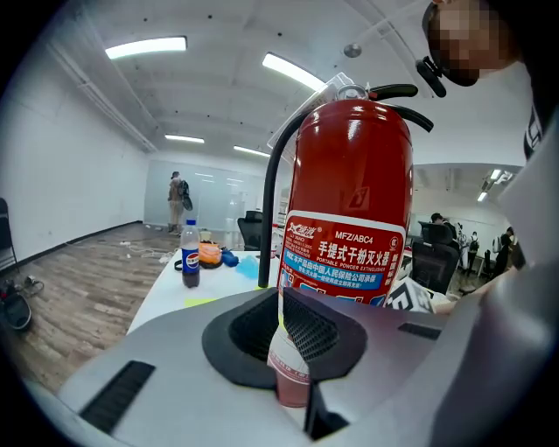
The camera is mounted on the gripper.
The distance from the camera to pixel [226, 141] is 447.5 cm.
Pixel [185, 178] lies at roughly 406.9 cm from the camera.
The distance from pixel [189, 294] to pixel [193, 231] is 21.1 cm.
